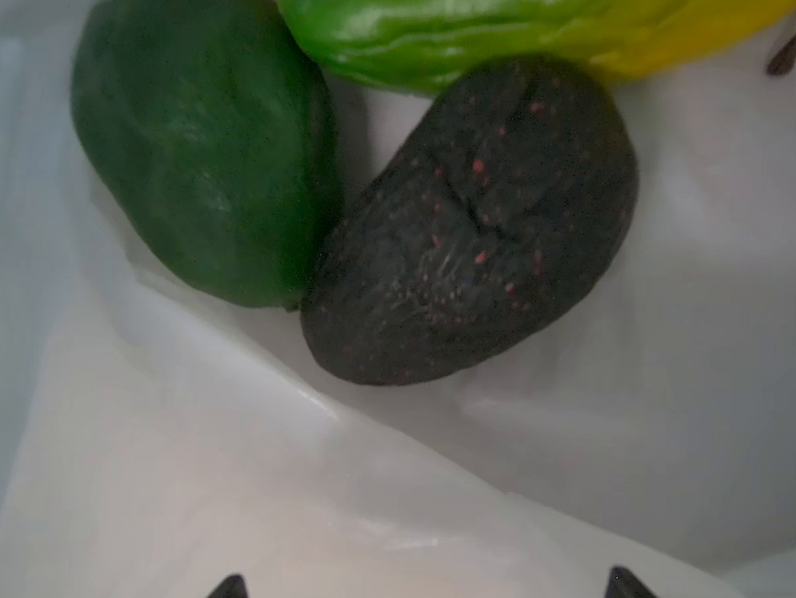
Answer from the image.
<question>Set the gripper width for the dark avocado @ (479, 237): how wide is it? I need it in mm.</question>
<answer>About 50 mm.</answer>
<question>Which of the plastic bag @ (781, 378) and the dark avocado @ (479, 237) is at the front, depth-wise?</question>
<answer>the dark avocado</answer>
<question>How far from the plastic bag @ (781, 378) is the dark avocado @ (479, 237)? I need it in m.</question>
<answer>Approximately 0.093 m.</answer>
